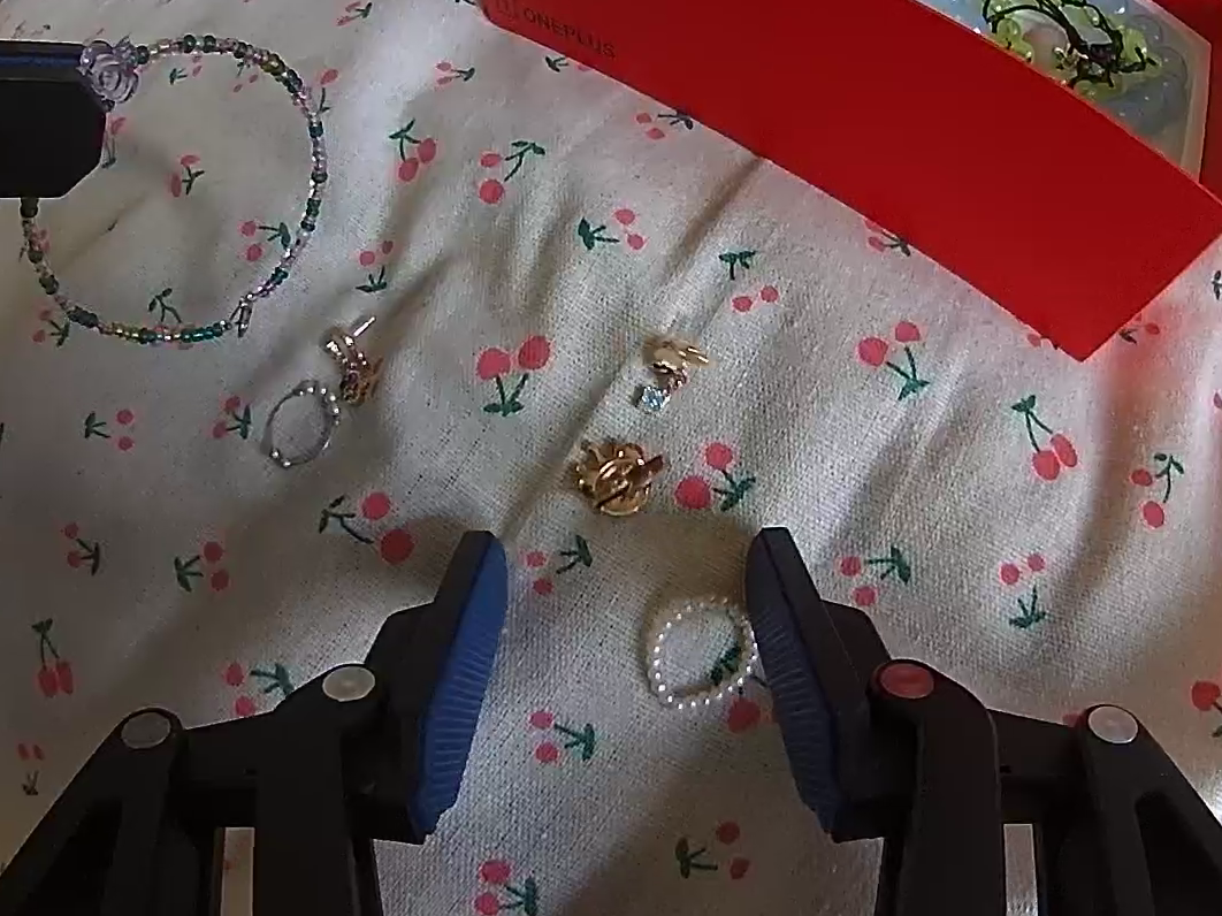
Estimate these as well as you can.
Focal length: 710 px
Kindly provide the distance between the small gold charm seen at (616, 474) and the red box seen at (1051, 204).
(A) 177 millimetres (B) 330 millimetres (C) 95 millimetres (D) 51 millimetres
(C) 95 millimetres
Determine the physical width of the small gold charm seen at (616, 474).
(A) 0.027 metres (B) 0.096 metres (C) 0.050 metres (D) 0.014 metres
(D) 0.014 metres
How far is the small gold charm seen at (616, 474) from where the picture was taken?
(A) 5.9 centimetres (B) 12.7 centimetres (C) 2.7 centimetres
(B) 12.7 centimetres
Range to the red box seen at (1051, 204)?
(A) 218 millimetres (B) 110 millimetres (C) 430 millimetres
(B) 110 millimetres
